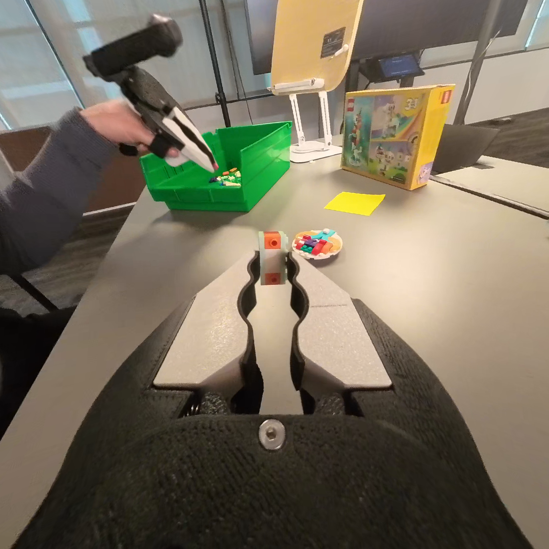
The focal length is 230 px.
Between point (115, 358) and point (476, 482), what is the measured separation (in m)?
0.25

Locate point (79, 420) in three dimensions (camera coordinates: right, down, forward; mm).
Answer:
(-145, 108, 171)

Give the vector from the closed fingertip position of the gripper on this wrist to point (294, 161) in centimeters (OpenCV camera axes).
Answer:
(5.6, -29.7, 48.1)

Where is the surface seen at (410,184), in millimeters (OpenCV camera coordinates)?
(234, -156, 396)

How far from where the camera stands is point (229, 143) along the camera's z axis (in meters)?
0.62

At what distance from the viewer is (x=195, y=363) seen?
0.07 meters

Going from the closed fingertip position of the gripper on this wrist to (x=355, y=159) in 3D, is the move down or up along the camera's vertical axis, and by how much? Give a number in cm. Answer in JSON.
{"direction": "up", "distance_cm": 23.2}

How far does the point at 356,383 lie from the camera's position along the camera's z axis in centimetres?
6.4

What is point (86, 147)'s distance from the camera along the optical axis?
0.34 meters

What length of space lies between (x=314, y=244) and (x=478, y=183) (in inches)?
13.23

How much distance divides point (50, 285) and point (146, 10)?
2.48 meters

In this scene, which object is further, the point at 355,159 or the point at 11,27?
the point at 11,27

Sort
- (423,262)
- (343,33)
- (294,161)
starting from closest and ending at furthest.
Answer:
(423,262)
(343,33)
(294,161)

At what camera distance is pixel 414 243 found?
28.6cm

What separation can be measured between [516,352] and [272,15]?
1.73 metres

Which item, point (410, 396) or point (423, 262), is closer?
point (410, 396)

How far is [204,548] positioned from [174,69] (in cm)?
320.3

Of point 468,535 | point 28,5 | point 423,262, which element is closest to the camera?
point 468,535

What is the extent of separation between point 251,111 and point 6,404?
3.09 m

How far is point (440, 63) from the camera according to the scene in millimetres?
2711

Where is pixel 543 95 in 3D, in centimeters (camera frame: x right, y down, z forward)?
(385.3, -257.0, 330.4)

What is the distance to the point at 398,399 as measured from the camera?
60mm

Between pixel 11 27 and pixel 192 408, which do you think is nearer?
pixel 192 408

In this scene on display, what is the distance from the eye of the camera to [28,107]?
2.21 metres

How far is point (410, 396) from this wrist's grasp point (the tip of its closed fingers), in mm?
109

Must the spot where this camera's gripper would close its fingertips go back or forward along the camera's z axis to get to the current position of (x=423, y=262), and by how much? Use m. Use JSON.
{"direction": "forward", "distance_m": 0.103}

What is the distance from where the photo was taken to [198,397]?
0.06 metres
